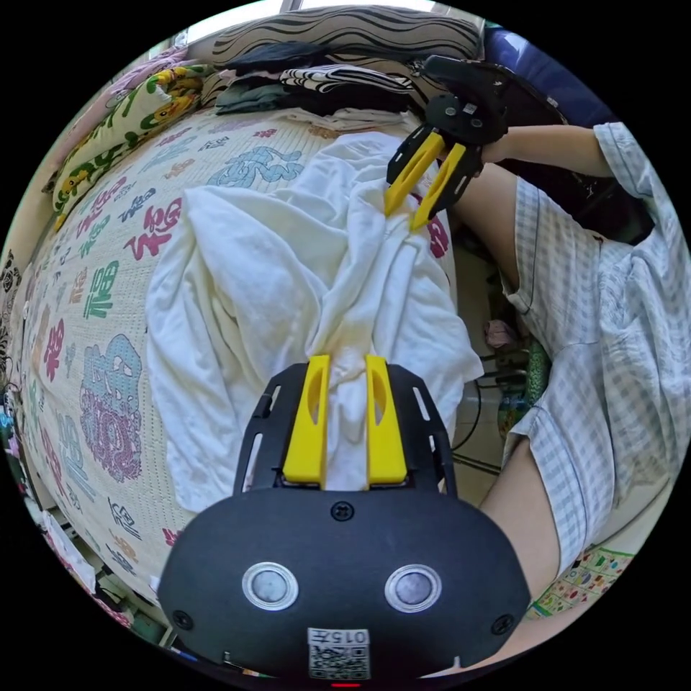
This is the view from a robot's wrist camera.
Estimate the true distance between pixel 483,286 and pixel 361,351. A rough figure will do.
Close to 1185 millimeters.
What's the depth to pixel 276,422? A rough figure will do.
Roughly 77 millimeters.
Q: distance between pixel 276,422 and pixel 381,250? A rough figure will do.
It's about 215 millimeters.
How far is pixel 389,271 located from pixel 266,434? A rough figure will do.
Somewhere around 206 millimeters.
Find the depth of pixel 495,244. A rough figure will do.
Roughly 319 millimeters.
